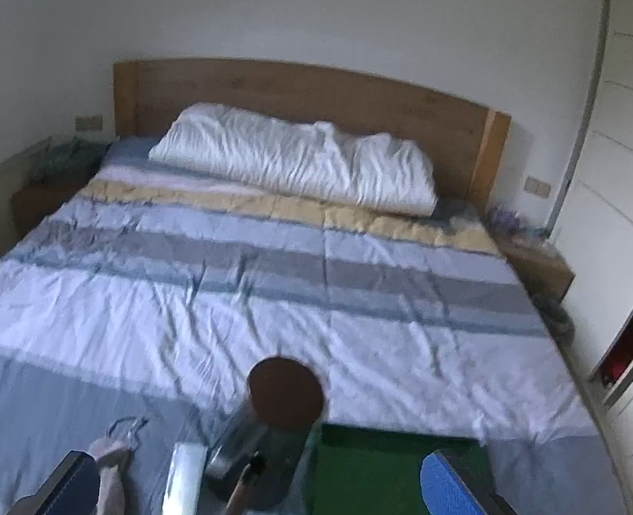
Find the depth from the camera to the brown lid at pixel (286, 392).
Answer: approx. 48.6 cm
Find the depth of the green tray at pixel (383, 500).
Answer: approx. 57.6 cm
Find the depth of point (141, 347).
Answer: approx. 78.3 cm
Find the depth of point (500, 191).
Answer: approx. 203.2 cm
